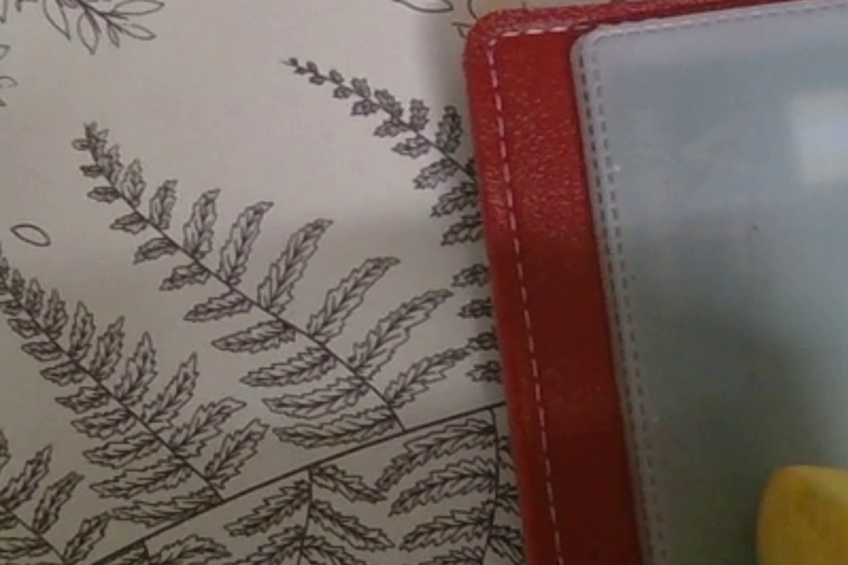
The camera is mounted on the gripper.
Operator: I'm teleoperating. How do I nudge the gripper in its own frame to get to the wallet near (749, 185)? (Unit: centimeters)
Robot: Right: 4.7 cm; up: 3.1 cm; forward: 2.0 cm
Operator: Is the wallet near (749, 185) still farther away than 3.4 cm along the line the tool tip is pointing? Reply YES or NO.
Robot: NO
